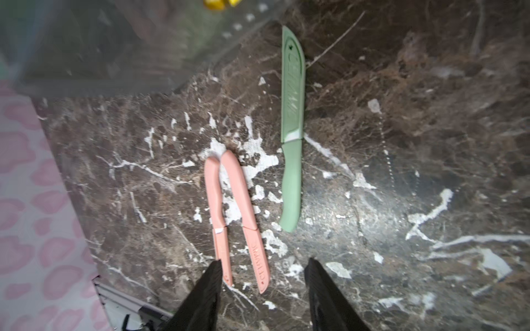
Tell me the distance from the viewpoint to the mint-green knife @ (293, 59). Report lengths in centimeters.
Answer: Somewhere near 15.2 centimeters.
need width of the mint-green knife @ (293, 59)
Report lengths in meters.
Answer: Around 0.019 meters across.
